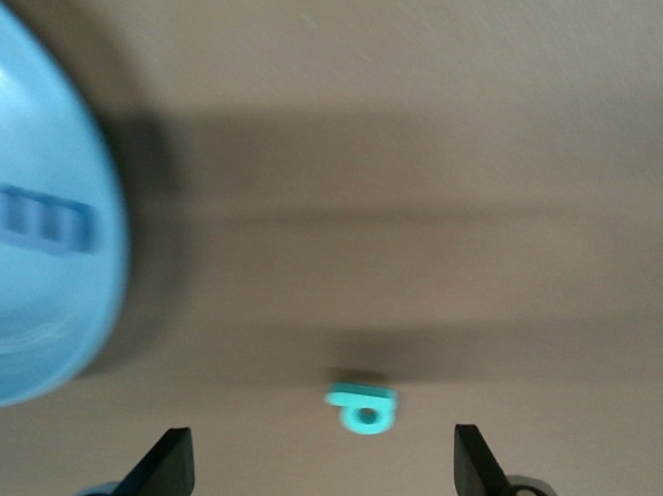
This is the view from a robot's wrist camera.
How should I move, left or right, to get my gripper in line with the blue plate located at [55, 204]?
Left, that's it.
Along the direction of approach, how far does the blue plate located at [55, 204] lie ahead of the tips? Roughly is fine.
About 0.02 meters, forward only.
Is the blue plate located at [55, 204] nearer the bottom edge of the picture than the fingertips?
No.
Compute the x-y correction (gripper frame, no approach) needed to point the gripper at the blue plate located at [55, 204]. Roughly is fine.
You'd move 0.11 meters to the left and 0.09 meters up.
